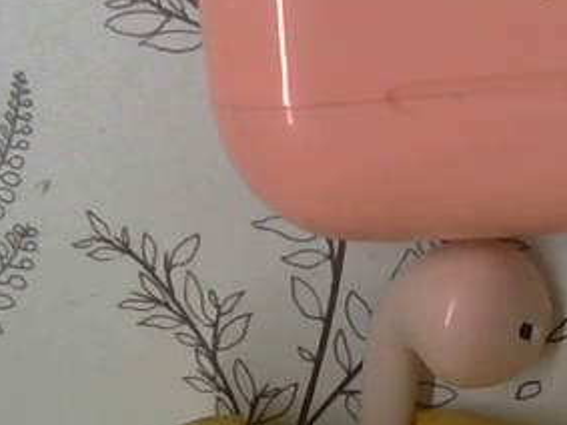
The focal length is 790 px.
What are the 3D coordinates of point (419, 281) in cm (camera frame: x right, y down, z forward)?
(1.5, 0.7, 8.5)

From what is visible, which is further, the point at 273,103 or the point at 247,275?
the point at 247,275

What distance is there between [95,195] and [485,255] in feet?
0.148

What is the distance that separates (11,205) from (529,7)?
0.065 m

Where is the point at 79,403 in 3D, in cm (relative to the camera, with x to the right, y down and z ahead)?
(-2.6, 2.4, 10.2)

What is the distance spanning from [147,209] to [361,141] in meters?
0.037

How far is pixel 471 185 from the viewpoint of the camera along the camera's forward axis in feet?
0.210

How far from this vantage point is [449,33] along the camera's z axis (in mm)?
60

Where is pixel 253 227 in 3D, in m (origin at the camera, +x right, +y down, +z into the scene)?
(-0.003, 0.002, 0.091)

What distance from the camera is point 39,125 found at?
92 mm

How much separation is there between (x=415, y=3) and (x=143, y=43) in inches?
1.46

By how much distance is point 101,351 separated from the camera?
0.099 meters

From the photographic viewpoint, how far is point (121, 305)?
9.7cm

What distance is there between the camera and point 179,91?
87 millimetres

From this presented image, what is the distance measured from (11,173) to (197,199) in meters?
0.023

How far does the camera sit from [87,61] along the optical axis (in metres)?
0.088

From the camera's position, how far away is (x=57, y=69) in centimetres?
8.9

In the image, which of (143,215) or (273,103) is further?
(143,215)

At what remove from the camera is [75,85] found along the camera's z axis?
89 mm

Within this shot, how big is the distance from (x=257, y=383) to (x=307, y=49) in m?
0.048

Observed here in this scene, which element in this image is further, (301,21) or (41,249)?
(41,249)
